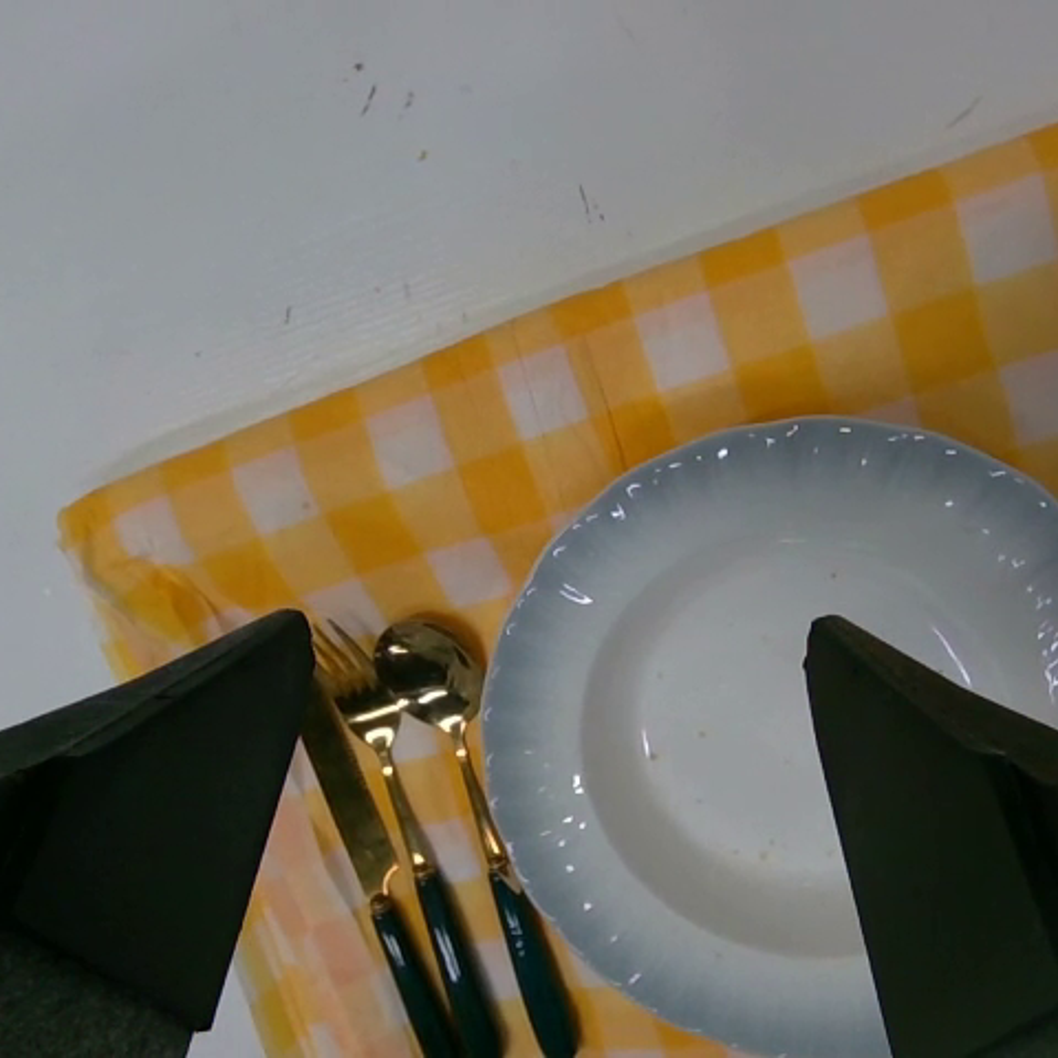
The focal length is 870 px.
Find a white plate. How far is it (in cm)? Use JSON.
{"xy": [660, 792], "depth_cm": 30.4}
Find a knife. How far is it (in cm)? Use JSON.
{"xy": [327, 743], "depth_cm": 32.8}
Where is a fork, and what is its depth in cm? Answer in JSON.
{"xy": [371, 710], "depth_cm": 32.1}
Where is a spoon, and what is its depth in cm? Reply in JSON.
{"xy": [424, 662], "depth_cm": 29.9}
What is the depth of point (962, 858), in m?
0.085
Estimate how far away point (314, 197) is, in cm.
30.6
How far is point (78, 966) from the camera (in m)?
0.086
